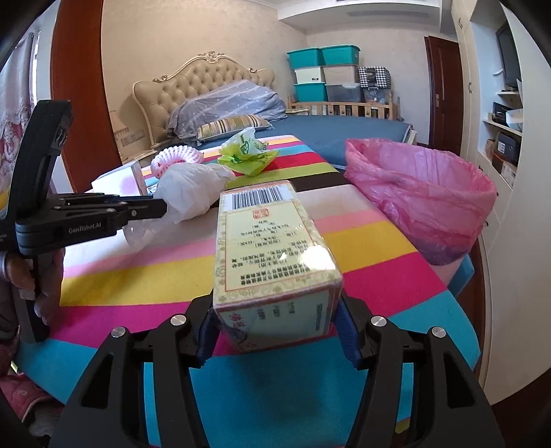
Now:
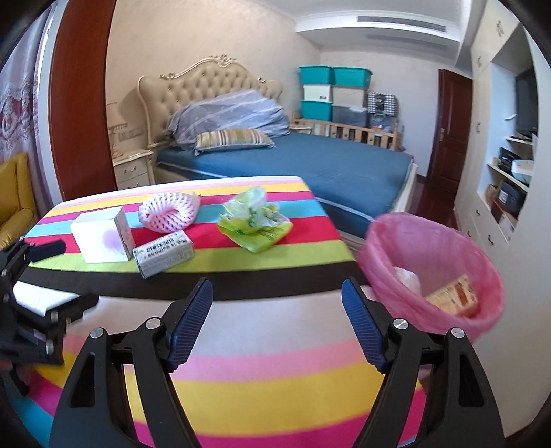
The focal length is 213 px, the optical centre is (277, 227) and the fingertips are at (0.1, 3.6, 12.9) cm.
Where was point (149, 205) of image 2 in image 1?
[160, 157]
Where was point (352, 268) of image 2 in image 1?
[336, 176]
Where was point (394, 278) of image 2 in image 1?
[374, 169]
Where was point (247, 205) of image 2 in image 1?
[240, 138]
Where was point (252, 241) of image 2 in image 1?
[247, 167]
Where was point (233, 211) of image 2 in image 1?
[228, 143]
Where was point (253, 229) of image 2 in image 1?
[247, 156]
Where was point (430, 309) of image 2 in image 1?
[411, 182]
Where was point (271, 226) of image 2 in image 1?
[262, 153]
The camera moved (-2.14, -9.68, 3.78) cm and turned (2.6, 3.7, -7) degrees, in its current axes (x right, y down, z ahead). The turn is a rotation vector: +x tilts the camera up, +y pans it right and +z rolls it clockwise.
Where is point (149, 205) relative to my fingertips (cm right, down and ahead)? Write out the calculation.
Match in image 1: (160, 157)
Lens distortion: too large to triangulate
Estimated depth: about 25.9 cm
Right of the camera: about -17.8 cm
Down from the camera: about -3.1 cm
Offset = (right, down, depth) - fingertips = (-17.8, -3.1, 25.9) - (0.1, 3.6, 12.9) = (-17.9, -6.7, 13.0) cm
Between the fingers? no
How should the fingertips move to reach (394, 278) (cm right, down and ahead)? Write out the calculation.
Match in image 1: (374, 169)
Lens distortion: too large to triangulate
Estimated depth: about 18.2 cm
Right of the camera: about 11.5 cm
Down from the camera: about 4.9 cm
Offset = (right, down, depth) - fingertips = (11.5, 4.9, 18.2) - (0.1, 3.6, 12.9) = (11.4, 1.3, 5.3) cm
Between the fingers? no
